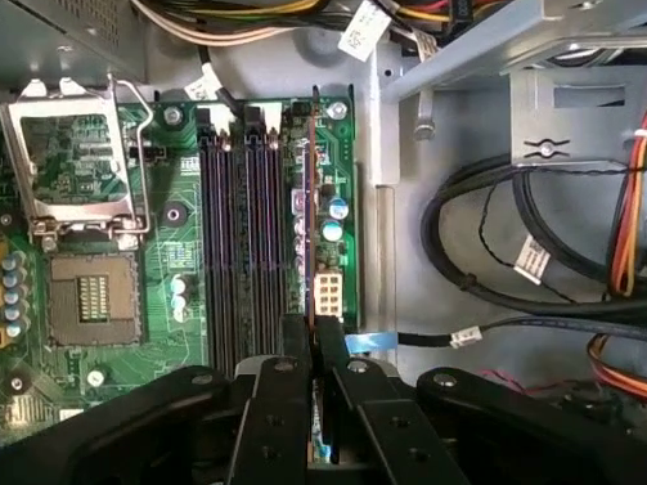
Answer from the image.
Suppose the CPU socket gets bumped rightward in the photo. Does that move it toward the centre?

Yes.

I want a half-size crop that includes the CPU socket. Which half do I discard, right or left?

Right.

